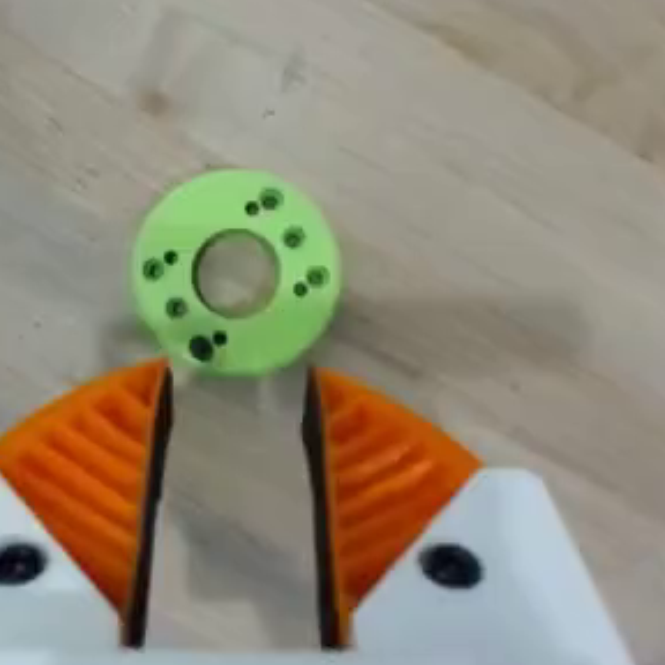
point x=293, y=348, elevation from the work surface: 19 millimeters.
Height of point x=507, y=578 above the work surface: 283 millimeters.
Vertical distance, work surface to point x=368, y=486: 260 millimeters.
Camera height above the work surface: 387 millimeters.
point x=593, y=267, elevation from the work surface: 0 millimeters.
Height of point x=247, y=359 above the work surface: 19 millimeters.
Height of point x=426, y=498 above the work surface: 264 millimeters.
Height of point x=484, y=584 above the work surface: 284 millimeters.
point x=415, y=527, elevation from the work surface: 270 millimeters.
